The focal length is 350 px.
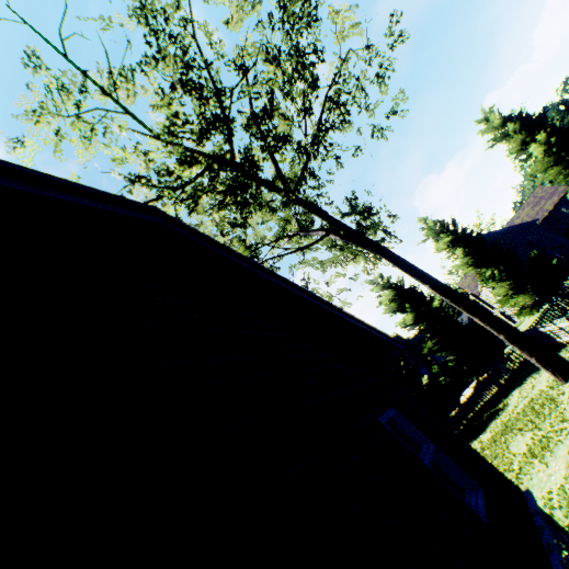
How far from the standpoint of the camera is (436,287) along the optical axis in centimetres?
1447

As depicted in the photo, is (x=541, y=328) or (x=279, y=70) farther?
(x=541, y=328)

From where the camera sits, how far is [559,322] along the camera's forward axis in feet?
43.6

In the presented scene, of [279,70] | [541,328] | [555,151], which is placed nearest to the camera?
[279,70]

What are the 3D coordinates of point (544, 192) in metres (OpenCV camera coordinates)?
(43.17, -15.21, 55.87)

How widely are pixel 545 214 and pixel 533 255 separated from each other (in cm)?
3709

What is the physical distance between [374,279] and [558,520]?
22.7m

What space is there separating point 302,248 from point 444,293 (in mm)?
6780

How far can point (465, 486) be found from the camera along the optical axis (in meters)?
4.73

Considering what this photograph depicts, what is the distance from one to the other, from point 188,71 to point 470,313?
15160 mm

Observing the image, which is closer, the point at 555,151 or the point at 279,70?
the point at 279,70

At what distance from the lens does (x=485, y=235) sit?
4700 centimetres

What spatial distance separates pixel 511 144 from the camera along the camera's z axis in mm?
26854

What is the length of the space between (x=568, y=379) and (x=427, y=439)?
1055 cm

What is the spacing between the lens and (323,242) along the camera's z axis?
20254mm

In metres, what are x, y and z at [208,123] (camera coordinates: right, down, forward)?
(-2.97, -6.50, 14.54)

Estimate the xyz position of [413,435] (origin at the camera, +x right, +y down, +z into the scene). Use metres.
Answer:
(1.98, 2.29, 5.15)

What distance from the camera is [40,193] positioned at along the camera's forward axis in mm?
2602

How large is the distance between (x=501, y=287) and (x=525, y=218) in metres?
39.8

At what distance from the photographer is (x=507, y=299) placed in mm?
25723

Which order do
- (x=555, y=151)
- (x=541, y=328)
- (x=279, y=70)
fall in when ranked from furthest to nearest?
(x=555, y=151) → (x=541, y=328) → (x=279, y=70)

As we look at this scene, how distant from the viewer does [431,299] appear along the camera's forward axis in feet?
88.5

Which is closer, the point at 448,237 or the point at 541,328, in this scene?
the point at 541,328
